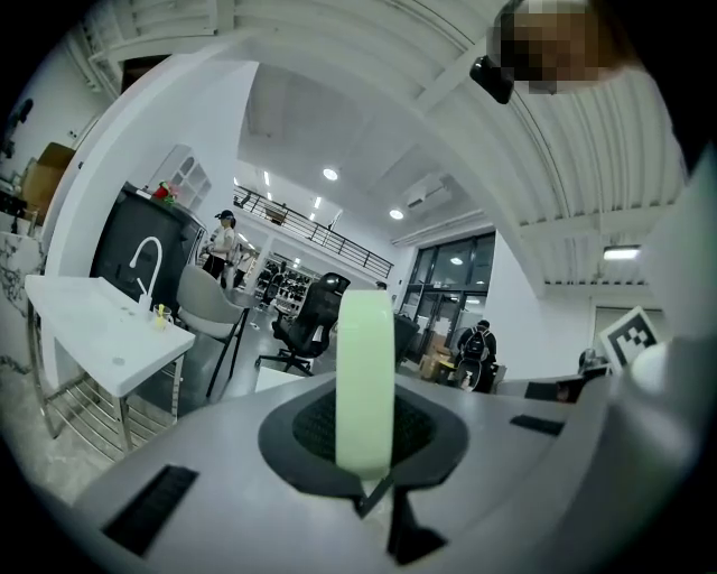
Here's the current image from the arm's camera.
The depth gap between the spot at pixel (305,329) and the farther spot at pixel (443,271) is 4.1 metres.
Measured from the camera, the closer of the spot at pixel (368,253) and the spot at pixel (483,246) is the spot at pixel (483,246).
Between the spot at pixel (443,271) and the spot at pixel (333,214), the distance is 5.0 metres.
